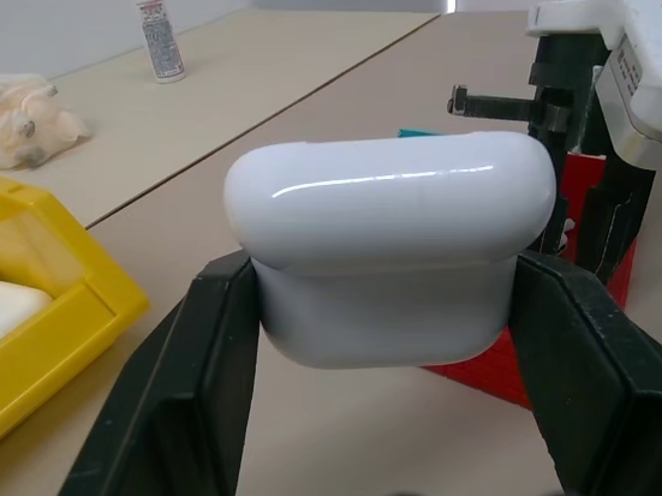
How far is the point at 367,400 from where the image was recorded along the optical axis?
0.588 ft

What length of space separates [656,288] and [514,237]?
0.176 metres

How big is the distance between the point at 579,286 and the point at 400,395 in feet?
0.380

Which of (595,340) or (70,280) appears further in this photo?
(70,280)

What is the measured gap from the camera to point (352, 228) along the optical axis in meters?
0.073

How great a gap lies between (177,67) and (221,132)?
0.642ft

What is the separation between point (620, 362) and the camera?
62 millimetres

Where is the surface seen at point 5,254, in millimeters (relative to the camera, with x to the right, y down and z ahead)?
(-158, 3, 227)

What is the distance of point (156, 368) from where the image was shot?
2.59 inches

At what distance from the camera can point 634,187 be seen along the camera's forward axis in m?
0.169

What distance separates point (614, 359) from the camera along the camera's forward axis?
6.2 cm

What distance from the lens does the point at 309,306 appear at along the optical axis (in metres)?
0.087

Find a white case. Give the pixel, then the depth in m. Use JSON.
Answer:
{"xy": [391, 244], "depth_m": 0.074}

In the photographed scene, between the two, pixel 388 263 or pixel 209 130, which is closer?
pixel 388 263

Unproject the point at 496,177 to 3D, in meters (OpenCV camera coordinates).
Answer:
(0.025, -0.011, 0.071)

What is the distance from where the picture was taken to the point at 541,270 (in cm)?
8.3

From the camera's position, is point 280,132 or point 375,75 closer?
point 280,132

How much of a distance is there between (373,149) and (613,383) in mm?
48
